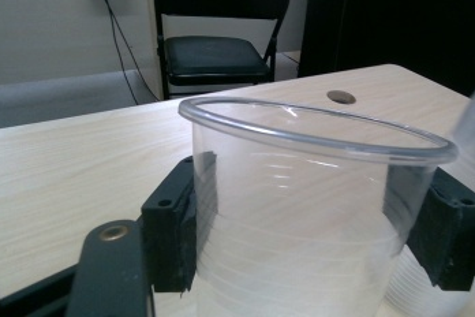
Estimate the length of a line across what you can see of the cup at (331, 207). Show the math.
True size: about 5.2 cm
Edges: (198, 207), (419, 207)
Size in the image = 419 - 198 = 221 px
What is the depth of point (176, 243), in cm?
7.0
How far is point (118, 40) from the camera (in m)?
1.243
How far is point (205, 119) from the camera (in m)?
0.063
